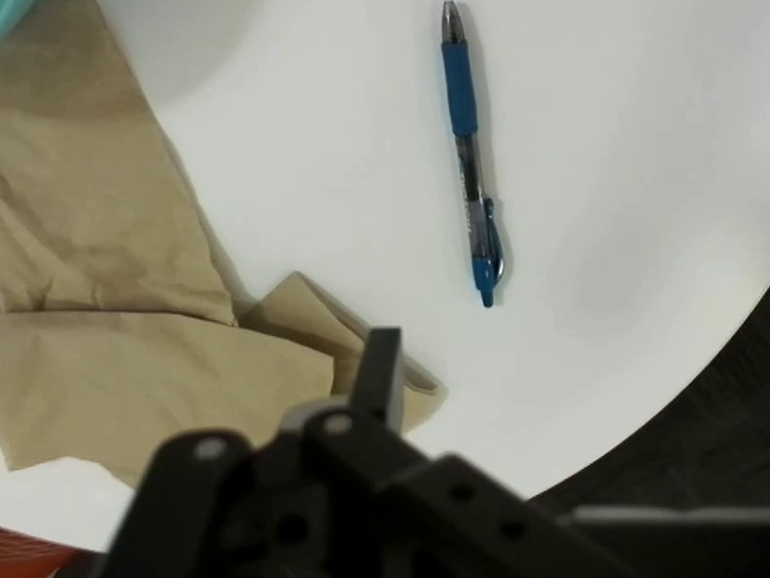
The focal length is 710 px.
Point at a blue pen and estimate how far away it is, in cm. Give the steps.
Position in the image: (468, 154)
Endpoints: (448, 1), (493, 302)
Span in pixels = √((493 − 448)² + (302 − 1)²) = 304 px
Physical span ≈ 14.4 cm
Distance from the camera = focal length × physical span / span in pixels = 710 × 14.4 / 304 = 33.6 cm
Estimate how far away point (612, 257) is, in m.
0.353
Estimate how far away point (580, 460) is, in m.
0.418
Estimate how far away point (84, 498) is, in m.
0.415
